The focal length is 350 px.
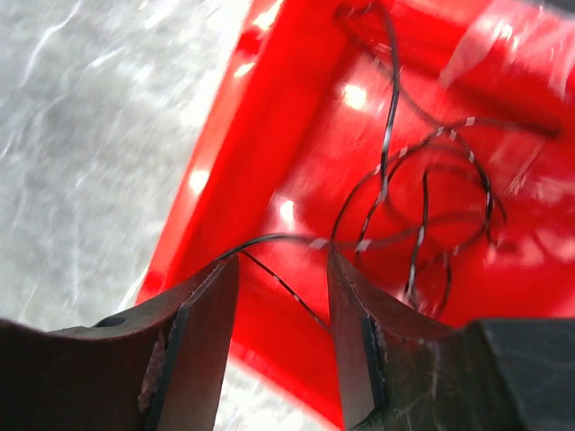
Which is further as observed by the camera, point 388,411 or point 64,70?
point 64,70

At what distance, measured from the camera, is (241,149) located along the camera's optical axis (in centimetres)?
12.2

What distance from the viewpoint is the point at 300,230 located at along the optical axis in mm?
191

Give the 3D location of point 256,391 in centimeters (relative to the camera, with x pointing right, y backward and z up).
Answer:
(-2.5, -22.8, -11.5)

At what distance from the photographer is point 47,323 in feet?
0.886

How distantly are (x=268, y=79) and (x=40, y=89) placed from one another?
191mm

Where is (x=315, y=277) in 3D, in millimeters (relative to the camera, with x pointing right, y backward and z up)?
(12, -195, -35)

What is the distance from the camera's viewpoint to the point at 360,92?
6.56 inches

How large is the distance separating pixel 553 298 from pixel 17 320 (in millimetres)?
365

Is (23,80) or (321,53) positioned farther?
(23,80)

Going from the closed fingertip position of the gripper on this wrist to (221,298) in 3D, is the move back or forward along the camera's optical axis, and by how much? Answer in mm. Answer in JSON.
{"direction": "back", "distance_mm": 34}

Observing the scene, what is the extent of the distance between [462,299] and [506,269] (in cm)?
2.5

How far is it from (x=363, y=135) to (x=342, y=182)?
0.083 ft

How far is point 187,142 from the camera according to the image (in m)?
0.200

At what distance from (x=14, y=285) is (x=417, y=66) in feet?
1.043

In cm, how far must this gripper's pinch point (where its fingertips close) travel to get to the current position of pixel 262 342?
5.4

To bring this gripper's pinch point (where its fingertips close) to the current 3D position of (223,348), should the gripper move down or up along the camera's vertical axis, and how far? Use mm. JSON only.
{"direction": "down", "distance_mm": 27}

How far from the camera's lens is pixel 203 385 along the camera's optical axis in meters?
0.095

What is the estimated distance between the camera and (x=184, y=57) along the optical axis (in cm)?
18.9

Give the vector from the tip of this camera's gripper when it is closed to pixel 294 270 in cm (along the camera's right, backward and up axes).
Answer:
(0.5, -4.9, -1.3)

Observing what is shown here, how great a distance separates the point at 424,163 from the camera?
0.166 meters

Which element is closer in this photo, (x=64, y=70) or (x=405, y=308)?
(x=405, y=308)

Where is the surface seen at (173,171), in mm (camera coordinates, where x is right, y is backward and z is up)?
(-71, -207, 25)

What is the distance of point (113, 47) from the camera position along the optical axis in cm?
20.0

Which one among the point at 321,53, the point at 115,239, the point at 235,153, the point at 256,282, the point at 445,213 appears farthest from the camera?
the point at 115,239

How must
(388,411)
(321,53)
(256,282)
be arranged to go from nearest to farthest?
(388,411) → (321,53) → (256,282)

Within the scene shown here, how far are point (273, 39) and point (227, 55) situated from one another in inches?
3.66
